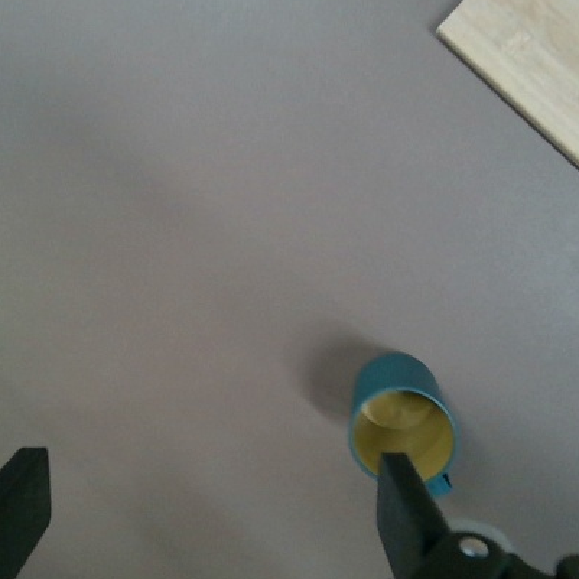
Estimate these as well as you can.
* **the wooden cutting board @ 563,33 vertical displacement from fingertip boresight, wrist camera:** 8.7 in up
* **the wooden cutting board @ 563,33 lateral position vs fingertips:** 10.0 in right
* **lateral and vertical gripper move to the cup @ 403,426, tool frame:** 5.8 in right; 4.2 in down
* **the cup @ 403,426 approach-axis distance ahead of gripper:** 13.0 in
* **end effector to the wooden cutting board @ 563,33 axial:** 11.4 in
